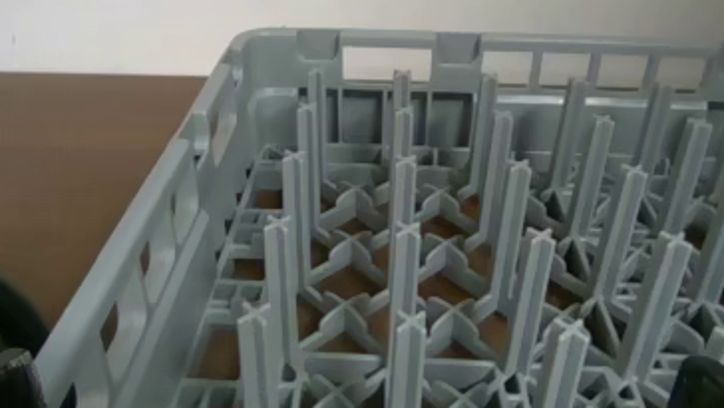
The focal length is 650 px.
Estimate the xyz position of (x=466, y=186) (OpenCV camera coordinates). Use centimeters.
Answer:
(7.1, -1.3, 44.4)

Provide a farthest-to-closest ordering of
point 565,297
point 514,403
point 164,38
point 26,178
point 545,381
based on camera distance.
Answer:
point 164,38, point 26,178, point 565,297, point 514,403, point 545,381

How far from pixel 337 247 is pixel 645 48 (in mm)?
251

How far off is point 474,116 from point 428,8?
20.0cm

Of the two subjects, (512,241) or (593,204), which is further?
(593,204)

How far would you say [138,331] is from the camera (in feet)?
0.836

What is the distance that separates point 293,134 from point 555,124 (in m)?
0.186

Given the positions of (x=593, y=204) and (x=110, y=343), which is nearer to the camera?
(x=110, y=343)

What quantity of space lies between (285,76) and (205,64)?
0.672 feet

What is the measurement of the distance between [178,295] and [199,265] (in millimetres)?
35

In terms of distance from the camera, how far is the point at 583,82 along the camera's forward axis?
1.366 feet

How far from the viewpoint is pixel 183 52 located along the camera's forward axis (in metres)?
0.611

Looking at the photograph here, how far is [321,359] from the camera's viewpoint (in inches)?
11.96

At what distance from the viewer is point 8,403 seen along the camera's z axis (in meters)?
0.088

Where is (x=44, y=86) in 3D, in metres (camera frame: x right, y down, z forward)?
(-0.302, -0.112, 0.597)

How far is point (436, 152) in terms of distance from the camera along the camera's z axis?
0.464 metres

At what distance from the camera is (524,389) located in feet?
0.971

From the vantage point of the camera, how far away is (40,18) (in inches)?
23.31

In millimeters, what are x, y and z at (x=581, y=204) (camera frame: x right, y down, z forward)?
(129, -1, 385)

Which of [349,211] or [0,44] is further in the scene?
[0,44]

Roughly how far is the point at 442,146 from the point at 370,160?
5.3 centimetres

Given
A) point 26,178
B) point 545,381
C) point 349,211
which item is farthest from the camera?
point 26,178

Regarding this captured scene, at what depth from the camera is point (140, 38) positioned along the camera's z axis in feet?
1.979
